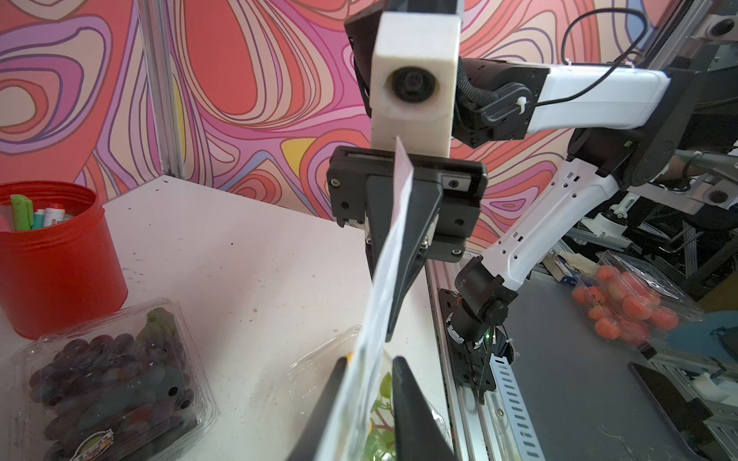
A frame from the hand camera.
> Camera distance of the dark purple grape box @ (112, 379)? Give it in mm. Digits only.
255
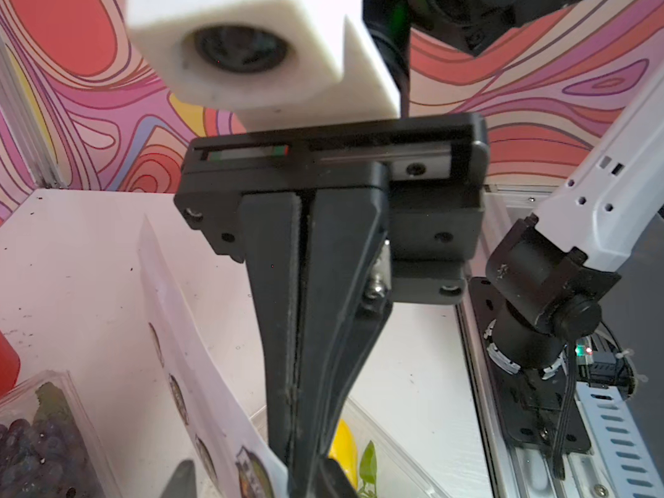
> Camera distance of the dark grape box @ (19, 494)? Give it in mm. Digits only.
283
